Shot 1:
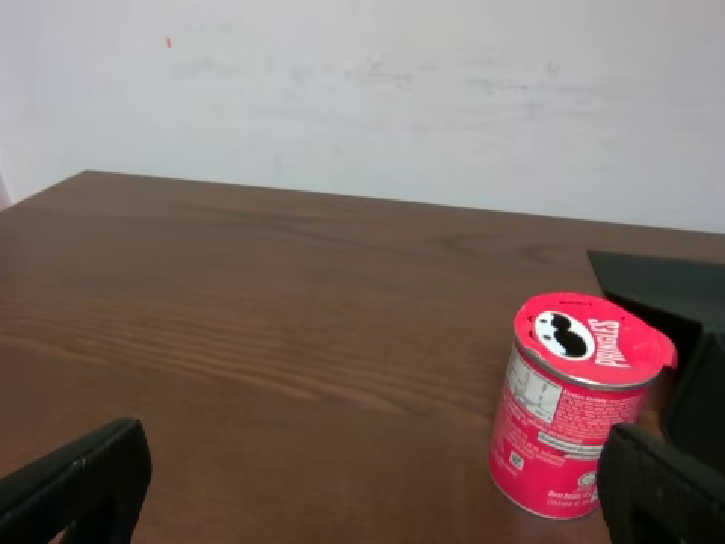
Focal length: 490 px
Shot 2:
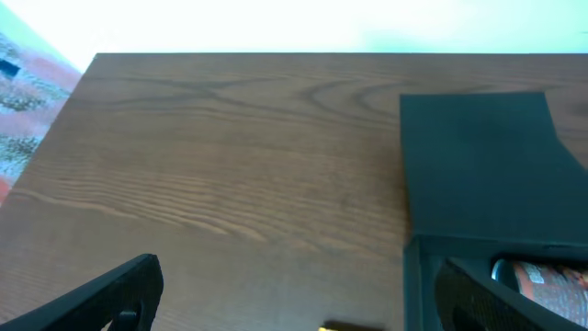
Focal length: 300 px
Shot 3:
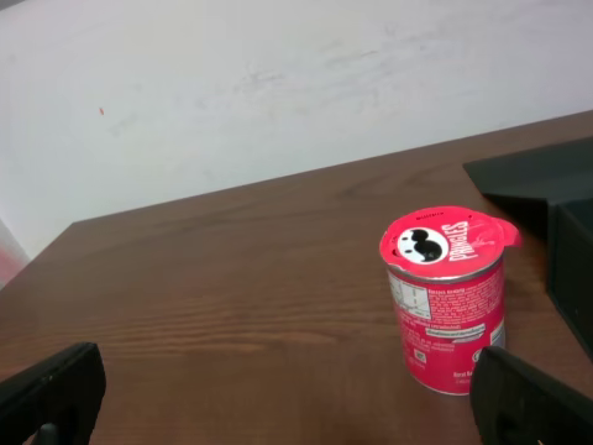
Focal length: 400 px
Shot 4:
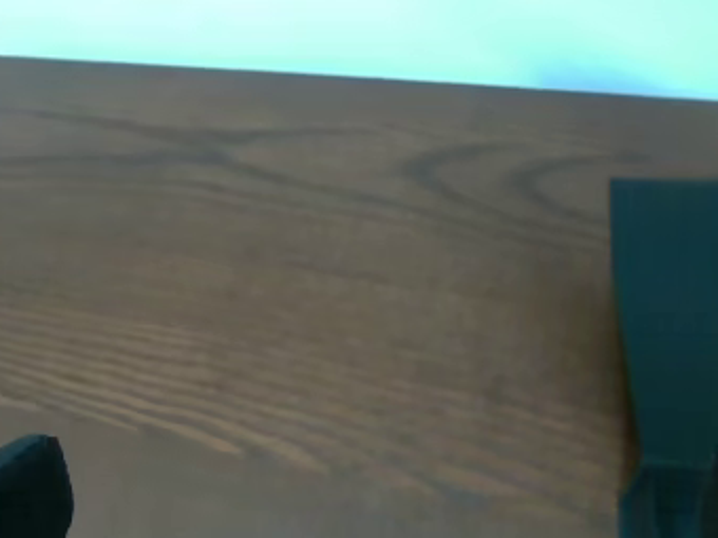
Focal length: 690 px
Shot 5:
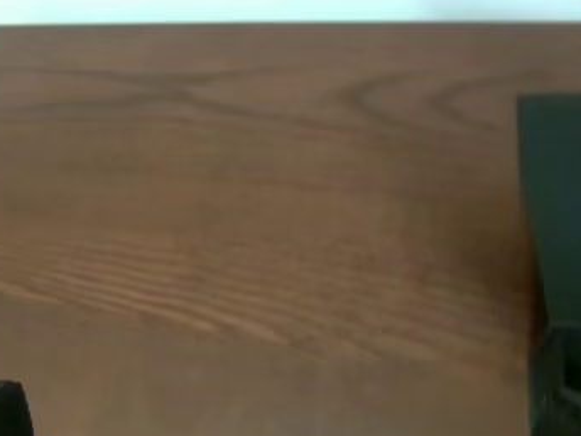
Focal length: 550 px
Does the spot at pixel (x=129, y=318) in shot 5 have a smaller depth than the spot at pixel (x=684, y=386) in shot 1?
No
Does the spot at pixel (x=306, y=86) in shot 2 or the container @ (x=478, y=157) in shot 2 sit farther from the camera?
The spot at pixel (x=306, y=86) in shot 2
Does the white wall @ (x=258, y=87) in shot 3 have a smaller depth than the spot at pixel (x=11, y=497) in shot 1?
No
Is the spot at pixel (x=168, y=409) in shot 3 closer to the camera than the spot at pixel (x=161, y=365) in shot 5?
Yes
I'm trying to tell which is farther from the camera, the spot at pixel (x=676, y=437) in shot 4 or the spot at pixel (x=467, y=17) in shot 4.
The spot at pixel (x=467, y=17) in shot 4
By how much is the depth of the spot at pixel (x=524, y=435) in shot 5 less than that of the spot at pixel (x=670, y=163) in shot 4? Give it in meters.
0.152 m
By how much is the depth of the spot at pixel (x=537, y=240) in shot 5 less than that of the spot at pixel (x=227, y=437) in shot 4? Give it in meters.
0.092 m
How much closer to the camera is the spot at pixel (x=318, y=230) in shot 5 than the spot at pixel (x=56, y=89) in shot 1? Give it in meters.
0.207 m
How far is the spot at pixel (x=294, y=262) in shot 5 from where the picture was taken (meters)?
Around 0.472 m
